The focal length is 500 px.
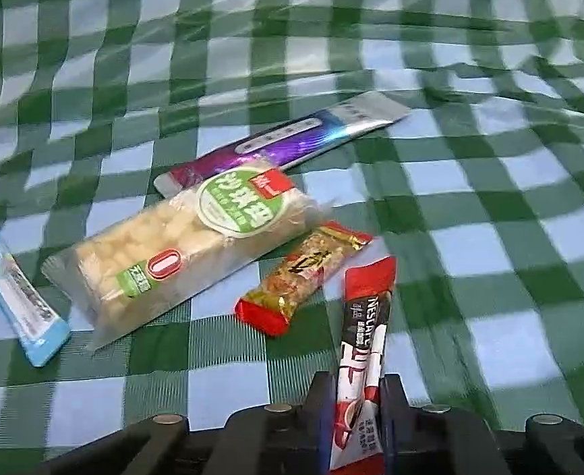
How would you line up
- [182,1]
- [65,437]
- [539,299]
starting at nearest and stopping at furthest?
[65,437], [539,299], [182,1]

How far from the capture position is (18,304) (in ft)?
0.739

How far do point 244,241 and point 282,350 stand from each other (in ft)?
0.174

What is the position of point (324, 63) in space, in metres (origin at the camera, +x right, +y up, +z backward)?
(0.023, 0.137, -0.383)

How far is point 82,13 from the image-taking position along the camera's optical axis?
0.362 meters

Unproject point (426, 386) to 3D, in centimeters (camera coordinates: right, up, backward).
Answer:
(4.9, -5.5, -17.7)

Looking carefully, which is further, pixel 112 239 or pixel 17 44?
pixel 17 44

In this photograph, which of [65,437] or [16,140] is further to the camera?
[16,140]

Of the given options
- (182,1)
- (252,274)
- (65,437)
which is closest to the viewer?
(65,437)

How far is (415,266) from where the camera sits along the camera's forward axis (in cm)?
22.3

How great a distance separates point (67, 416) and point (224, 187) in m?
0.126

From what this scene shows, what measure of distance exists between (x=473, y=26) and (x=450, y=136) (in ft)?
0.535

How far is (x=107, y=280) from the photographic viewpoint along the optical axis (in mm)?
204

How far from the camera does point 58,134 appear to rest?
1.132 feet

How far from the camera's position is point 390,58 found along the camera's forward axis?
38.8 cm

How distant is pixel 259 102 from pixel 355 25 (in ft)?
0.374

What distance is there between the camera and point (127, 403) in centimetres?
18.6

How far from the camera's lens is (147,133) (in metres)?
0.328

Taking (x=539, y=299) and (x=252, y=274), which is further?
(x=252, y=274)

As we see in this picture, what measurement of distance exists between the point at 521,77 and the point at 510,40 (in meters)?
0.058

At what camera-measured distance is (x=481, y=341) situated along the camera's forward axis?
0.189m

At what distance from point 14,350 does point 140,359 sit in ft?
0.223

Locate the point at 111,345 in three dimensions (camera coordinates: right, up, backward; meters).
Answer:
(-0.080, -0.046, -0.208)
